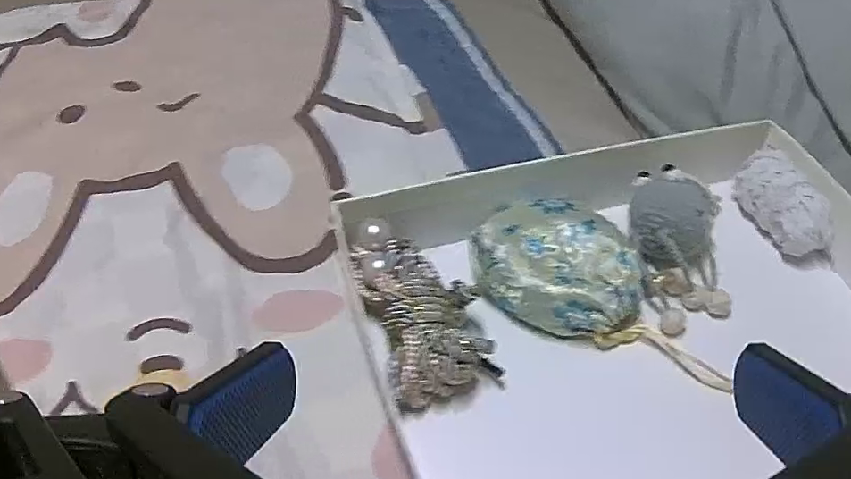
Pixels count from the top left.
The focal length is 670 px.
Question: Compared with 5.5 cm, is the floral drawstring pouch near (557, 261) wider?
Answer: Yes.

Question: What displacement of the grey crochet creature near (672, 215), in camera-frame left/right, up/down and forward/back, would make it coincide with the floral drawstring pouch near (557, 261)? (in cm)
Answer: left: 6.9, then down: 2.4, then back: 2.0

